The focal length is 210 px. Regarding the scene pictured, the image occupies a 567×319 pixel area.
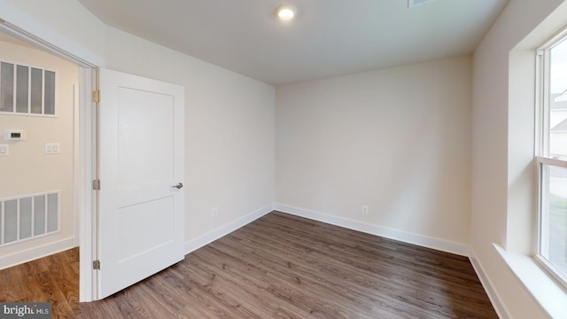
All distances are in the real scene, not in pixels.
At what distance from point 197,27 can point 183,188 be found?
177cm

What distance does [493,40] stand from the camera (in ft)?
6.13

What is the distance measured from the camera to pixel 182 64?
258 cm

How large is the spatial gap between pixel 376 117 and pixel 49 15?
3488 millimetres

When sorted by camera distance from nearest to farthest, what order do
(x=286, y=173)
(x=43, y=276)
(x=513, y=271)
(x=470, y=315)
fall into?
1. (x=513, y=271)
2. (x=470, y=315)
3. (x=43, y=276)
4. (x=286, y=173)

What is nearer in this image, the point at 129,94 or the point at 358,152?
the point at 129,94

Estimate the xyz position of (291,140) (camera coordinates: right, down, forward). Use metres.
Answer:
(0.17, -0.37, 4.07)

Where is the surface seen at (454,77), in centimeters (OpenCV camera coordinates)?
(215, -103, 260)

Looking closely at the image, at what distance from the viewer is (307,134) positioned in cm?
386

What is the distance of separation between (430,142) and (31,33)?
12.7 ft

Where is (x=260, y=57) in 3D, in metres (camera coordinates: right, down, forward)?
(-0.29, -1.32, 2.68)

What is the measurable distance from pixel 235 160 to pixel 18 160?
2.49 m

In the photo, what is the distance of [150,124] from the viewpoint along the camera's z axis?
7.09ft

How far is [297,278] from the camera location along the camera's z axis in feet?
7.27

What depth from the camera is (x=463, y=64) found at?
8.33 feet

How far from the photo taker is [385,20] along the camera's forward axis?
183 cm

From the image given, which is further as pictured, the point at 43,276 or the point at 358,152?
the point at 358,152

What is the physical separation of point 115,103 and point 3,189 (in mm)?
1825

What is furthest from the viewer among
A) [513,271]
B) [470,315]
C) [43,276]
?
[43,276]

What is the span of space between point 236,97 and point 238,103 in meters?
0.10

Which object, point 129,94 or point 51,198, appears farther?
point 51,198

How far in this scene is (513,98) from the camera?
1583 millimetres

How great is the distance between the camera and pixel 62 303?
1.82 metres
